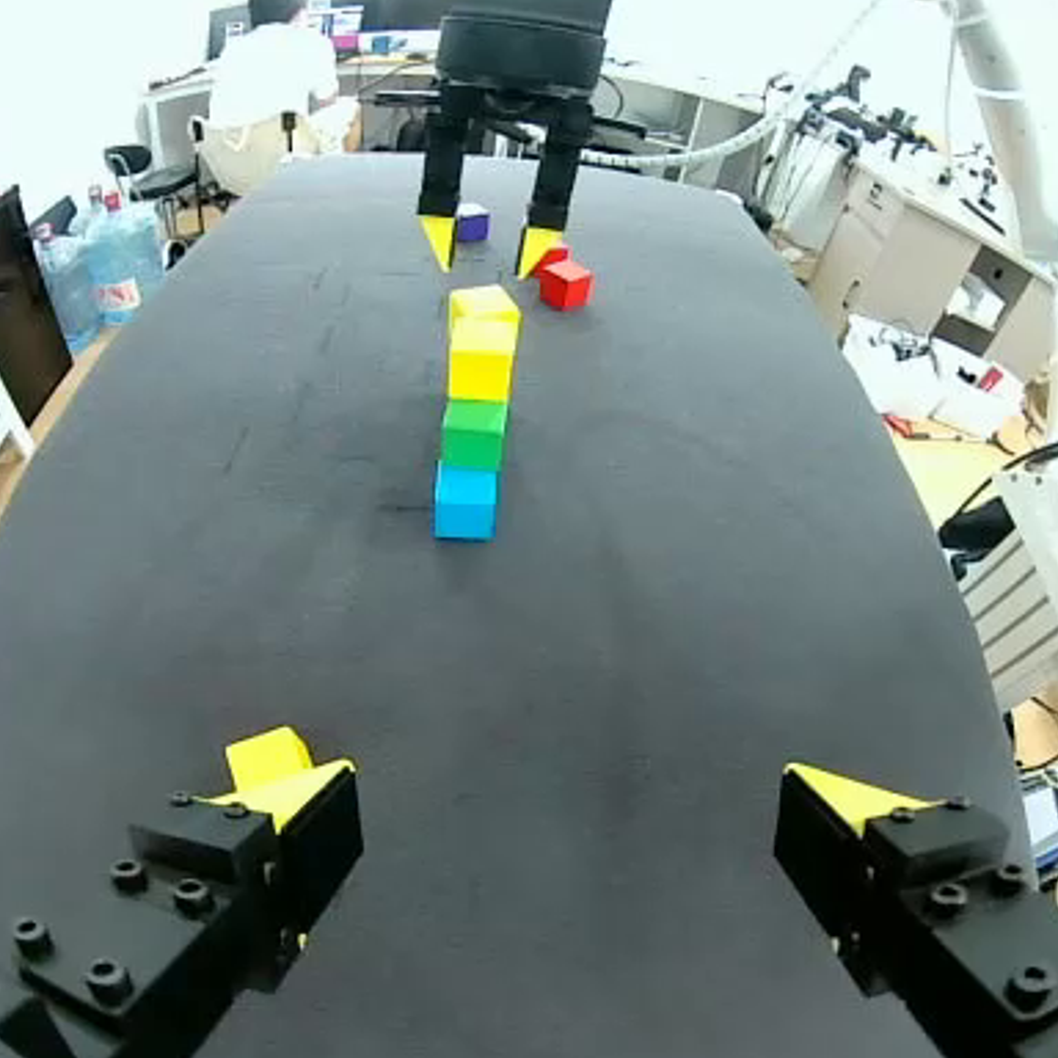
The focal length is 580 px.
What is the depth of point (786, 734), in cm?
27.5
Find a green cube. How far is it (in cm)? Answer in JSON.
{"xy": [475, 425], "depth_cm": 27.8}
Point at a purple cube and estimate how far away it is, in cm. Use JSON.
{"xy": [475, 224], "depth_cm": 49.8}
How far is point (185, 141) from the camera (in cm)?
158.7
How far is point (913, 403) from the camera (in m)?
1.783
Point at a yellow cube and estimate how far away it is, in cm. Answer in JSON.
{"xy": [475, 301], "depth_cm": 29.2}
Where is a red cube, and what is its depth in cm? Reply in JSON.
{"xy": [568, 285], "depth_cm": 43.8}
